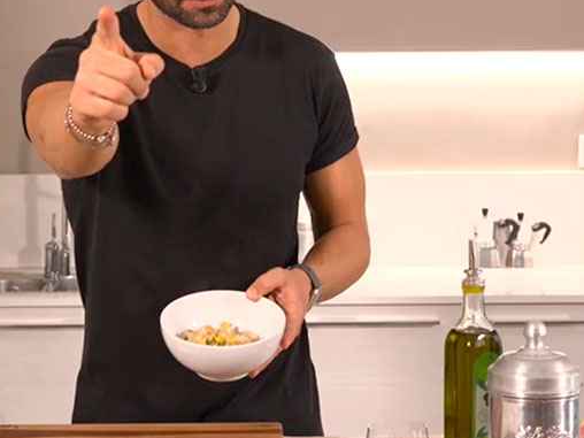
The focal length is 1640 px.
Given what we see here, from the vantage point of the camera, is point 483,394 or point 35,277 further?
point 35,277

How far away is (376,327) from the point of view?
13.1ft

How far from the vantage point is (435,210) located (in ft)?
15.0

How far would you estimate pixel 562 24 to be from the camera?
13.9ft

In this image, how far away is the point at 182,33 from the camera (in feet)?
7.94

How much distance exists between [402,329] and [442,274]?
0.43 meters

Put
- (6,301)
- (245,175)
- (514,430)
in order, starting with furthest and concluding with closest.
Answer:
(6,301), (245,175), (514,430)

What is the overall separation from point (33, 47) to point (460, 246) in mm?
1300

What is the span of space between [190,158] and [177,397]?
13.9 inches

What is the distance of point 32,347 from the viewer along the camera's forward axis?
3.96 metres

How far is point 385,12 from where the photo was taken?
166 inches

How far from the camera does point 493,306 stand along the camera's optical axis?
3.94 metres

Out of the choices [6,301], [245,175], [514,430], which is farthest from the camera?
[6,301]

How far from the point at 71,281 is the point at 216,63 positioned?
1883 millimetres

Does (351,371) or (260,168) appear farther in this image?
(351,371)

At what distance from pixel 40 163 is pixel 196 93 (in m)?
2.20

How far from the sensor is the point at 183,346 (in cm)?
198

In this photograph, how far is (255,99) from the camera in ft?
7.97

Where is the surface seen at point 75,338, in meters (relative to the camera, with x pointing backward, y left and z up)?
(-3.95, 0.53, -0.29)

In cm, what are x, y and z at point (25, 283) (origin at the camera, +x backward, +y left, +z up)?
(-421, 69, -17)

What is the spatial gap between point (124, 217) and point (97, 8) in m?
2.13

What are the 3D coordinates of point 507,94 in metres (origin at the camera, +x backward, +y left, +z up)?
(-4.62, -0.60, 0.35)

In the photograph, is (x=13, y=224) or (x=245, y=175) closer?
(x=245, y=175)
